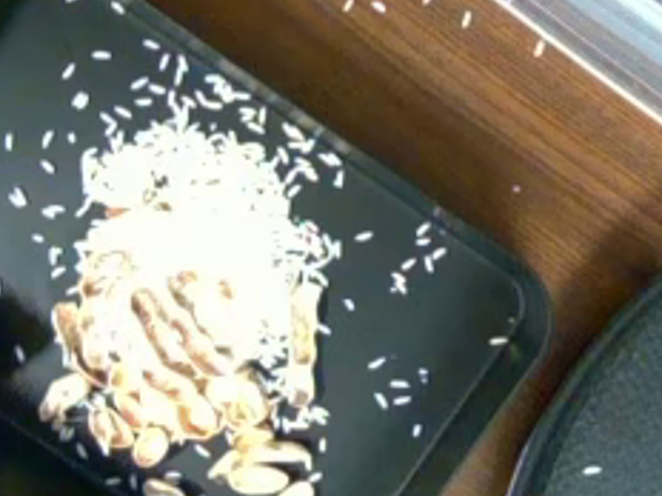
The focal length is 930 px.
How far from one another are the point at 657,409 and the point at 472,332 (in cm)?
8.2

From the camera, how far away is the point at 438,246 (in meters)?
0.372

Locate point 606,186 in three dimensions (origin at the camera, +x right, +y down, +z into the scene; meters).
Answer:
(0.110, -0.025, 0.360)

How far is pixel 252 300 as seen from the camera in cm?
38.5

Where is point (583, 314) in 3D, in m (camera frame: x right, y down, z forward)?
(0.102, 0.027, 0.363)

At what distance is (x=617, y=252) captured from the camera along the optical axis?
360 millimetres

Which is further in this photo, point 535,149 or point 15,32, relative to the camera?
point 15,32

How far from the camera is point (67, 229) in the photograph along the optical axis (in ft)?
1.318

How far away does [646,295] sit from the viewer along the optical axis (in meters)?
0.347

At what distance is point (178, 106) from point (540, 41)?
0.146 metres

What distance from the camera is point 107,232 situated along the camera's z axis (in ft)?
1.303

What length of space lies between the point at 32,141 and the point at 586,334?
0.773 ft

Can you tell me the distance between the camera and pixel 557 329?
1.196ft

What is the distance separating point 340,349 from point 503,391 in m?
0.069

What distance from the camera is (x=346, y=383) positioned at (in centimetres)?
38.1

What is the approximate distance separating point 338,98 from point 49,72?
11.5 cm

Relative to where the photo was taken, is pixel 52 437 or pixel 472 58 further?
pixel 52 437

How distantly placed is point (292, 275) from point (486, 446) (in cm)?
10.5

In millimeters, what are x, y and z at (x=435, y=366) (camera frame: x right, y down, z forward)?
(43, 48, 374)

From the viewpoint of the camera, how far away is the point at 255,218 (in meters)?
0.385
